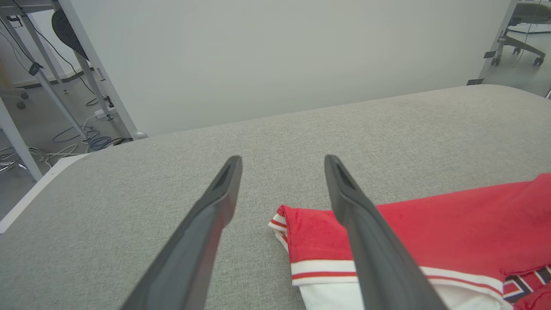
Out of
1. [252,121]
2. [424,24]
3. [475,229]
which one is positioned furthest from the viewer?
[424,24]

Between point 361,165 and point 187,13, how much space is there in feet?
1.781

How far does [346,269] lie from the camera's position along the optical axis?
0.175m

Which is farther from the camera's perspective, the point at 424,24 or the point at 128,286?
the point at 424,24

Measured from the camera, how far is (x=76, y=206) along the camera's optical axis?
0.289 meters

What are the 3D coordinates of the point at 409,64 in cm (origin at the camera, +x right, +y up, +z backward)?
(42.4, 26.4, -65.3)

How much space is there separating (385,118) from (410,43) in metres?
0.395

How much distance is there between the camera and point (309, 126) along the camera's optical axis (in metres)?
0.394

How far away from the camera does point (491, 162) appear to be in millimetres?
276

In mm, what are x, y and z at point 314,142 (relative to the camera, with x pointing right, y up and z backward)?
(65, 9, -345)

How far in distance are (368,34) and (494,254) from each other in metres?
0.591

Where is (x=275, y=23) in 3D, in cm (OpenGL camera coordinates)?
(0.1, 32.8, -54.9)

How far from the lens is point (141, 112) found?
0.659 m

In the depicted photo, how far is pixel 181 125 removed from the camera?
2.292 feet

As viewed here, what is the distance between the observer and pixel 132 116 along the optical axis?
663 mm

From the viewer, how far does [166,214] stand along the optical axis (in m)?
0.259

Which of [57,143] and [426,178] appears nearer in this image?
[426,178]

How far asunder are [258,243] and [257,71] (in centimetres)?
52.0

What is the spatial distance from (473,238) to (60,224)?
48.7 cm

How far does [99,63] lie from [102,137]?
88.7 cm

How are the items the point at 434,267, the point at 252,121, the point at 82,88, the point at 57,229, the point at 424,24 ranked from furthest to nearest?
the point at 82,88 → the point at 424,24 → the point at 252,121 → the point at 57,229 → the point at 434,267

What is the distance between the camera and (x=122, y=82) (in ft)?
1.959

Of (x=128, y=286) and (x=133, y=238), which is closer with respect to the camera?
(x=128, y=286)
